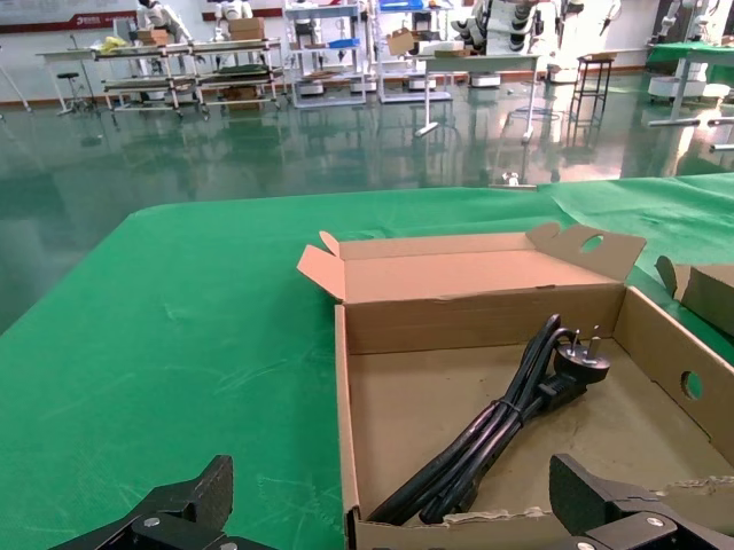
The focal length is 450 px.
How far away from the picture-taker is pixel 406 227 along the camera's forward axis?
620 mm

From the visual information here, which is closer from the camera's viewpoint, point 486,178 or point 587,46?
point 486,178

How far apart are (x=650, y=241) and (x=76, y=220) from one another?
2761 mm

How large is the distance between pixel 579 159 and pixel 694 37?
188.8 centimetres

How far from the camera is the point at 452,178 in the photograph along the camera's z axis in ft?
8.820

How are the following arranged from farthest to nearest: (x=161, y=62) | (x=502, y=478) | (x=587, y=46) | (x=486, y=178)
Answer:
(x=161, y=62), (x=587, y=46), (x=486, y=178), (x=502, y=478)

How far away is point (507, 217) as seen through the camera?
632 mm

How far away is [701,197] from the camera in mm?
655

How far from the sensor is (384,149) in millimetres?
3335

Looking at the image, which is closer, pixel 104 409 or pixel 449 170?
pixel 104 409

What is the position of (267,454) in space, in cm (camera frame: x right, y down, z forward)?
(-6.3, 12.0, 29.6)

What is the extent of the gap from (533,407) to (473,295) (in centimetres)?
10.2

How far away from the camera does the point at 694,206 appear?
63.4 centimetres

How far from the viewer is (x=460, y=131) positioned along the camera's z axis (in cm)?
372.3

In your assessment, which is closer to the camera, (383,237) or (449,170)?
(383,237)

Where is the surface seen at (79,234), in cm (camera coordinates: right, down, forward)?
(-149.4, -20.2, 234.4)

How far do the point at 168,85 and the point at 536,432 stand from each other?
5235 millimetres

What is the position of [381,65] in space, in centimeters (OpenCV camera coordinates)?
(16.9, -201.0, 435.0)

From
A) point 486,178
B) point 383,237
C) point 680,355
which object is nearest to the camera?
point 680,355

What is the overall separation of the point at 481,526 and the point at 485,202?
548 millimetres

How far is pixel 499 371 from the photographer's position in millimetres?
364

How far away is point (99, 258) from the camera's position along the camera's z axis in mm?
591

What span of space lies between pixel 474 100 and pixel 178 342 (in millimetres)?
4839
